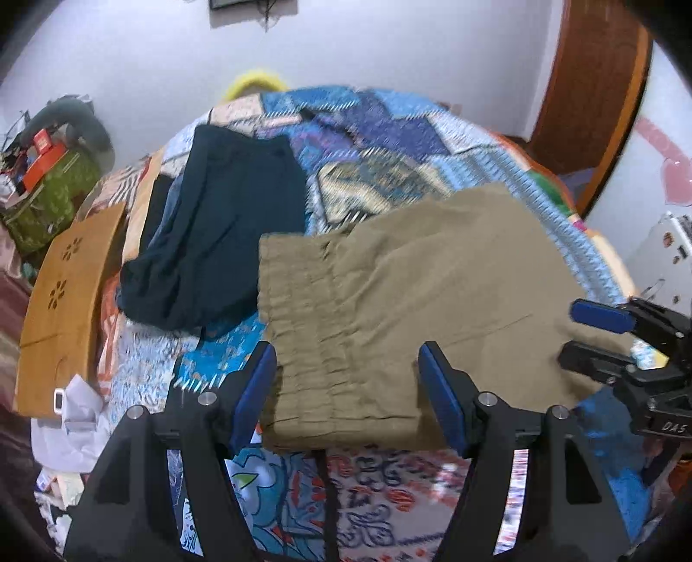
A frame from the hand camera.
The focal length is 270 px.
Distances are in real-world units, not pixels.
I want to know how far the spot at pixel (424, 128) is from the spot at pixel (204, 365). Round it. 60 cm
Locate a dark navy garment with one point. (225, 241)
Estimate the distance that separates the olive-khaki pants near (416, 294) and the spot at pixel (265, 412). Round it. 12 cm
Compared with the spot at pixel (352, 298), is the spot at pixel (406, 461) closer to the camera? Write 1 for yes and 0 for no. 1
